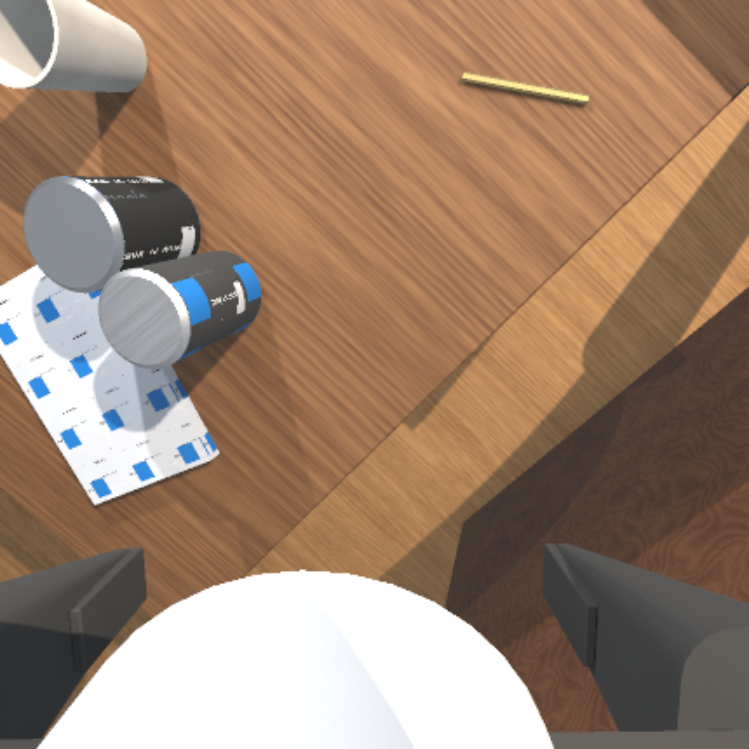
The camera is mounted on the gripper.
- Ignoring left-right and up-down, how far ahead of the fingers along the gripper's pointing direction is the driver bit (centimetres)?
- About 29.7 centimeters along the axis.
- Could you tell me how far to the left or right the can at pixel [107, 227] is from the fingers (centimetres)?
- About 16.7 centimeters to the left, I think.
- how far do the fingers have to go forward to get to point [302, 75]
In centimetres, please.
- 33.4 centimeters from the fingertips.
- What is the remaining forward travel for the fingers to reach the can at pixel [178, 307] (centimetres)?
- Still 25.7 centimeters.
